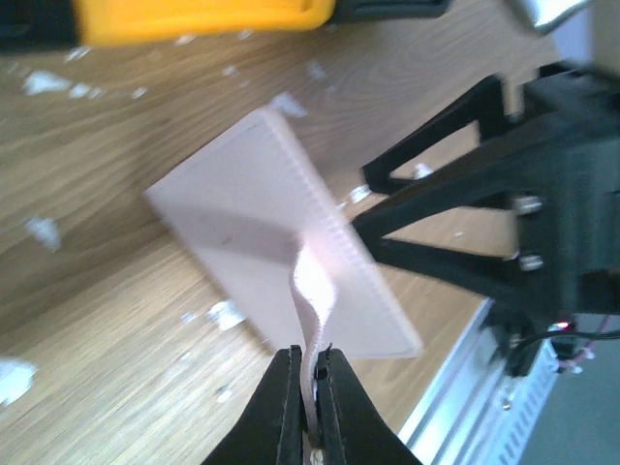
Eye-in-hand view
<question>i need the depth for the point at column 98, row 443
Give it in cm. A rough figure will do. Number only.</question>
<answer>15</answer>
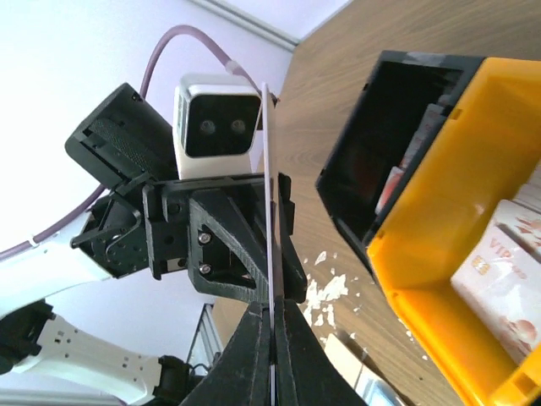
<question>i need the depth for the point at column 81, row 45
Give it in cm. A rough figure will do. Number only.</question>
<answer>71</answer>
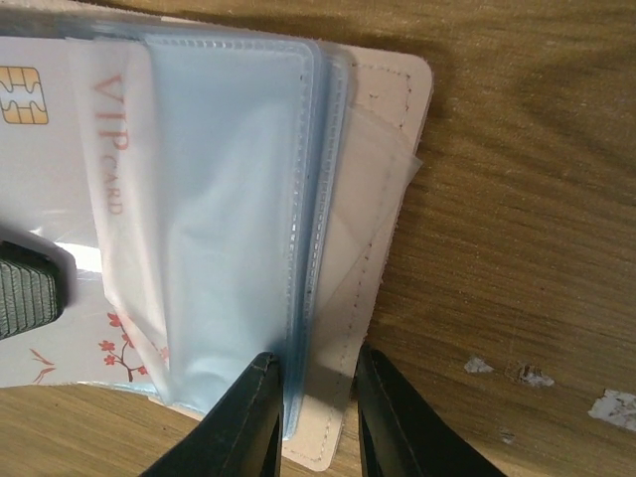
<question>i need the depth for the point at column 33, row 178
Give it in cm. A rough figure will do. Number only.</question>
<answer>10</answer>
